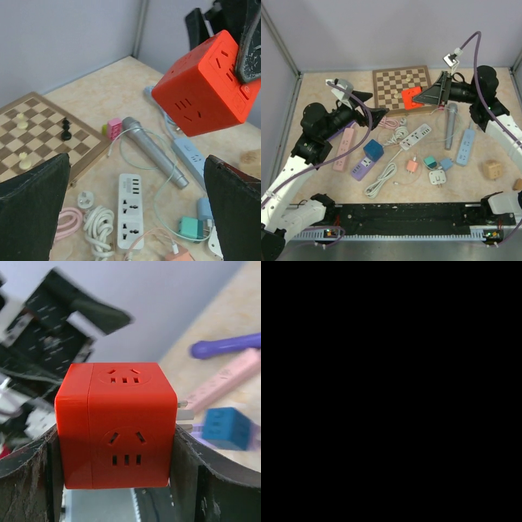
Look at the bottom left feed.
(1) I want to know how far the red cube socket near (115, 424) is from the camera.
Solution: about 0.112 m
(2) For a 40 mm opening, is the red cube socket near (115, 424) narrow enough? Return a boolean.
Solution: false
